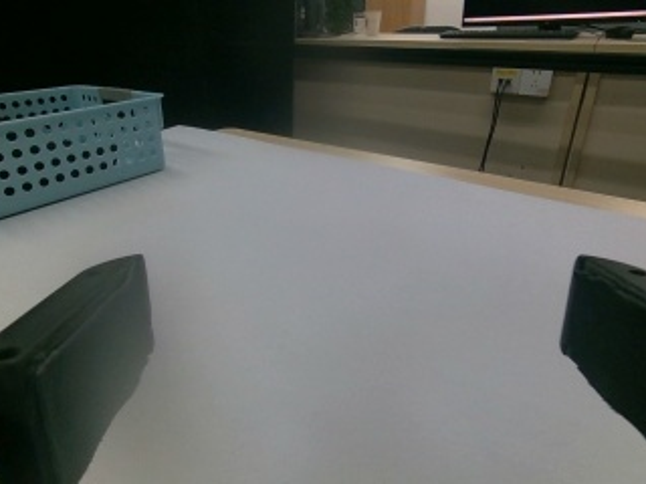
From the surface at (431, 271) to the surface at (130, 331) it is 25 cm.
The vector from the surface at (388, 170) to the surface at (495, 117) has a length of 108 cm.
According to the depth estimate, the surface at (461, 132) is 148 cm from the camera.
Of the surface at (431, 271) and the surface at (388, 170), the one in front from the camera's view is the surface at (431, 271).
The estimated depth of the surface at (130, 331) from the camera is 8 cm.
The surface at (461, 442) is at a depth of 18 cm.
